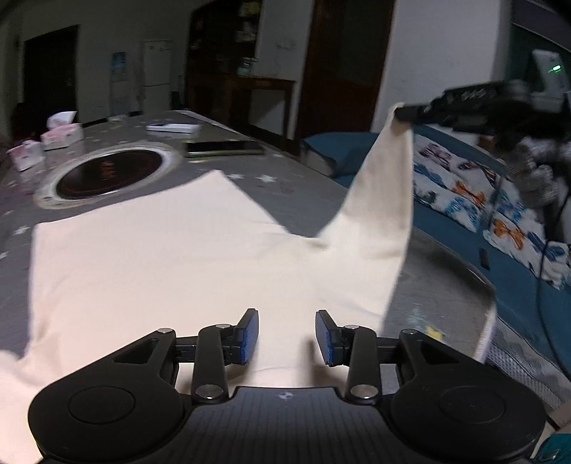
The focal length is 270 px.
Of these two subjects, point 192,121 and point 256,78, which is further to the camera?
point 256,78

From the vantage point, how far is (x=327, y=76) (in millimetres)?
1993

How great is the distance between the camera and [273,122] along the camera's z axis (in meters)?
2.649

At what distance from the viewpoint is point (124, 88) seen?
3.202 metres

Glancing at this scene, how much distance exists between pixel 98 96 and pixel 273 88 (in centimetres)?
331.7

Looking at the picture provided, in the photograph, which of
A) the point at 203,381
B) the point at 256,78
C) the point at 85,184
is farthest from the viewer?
the point at 256,78

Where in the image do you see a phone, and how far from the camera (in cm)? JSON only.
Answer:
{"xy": [225, 148], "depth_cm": 49.8}

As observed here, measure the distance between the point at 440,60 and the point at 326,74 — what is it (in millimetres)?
1098

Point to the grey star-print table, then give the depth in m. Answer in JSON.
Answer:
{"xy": [293, 168], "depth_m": 0.469}

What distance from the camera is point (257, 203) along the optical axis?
34.6 cm

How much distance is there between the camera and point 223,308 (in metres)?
0.194

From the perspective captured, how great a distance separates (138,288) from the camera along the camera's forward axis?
197 millimetres

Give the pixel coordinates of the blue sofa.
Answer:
[528,286]

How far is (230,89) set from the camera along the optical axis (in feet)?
6.117

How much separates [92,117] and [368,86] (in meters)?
4.272

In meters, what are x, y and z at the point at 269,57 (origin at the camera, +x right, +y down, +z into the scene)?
(-0.187, -2.078, 2.302)

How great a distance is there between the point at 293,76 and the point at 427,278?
101.75 inches

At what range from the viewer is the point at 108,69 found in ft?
9.279

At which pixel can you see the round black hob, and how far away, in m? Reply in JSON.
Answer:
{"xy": [107, 175], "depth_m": 0.390}

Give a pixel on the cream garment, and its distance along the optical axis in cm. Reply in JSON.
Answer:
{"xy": [161, 271], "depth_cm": 21.7}

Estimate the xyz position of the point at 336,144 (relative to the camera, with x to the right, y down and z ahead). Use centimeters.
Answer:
(24.2, -51.4, 120.3)

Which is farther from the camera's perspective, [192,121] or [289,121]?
[289,121]
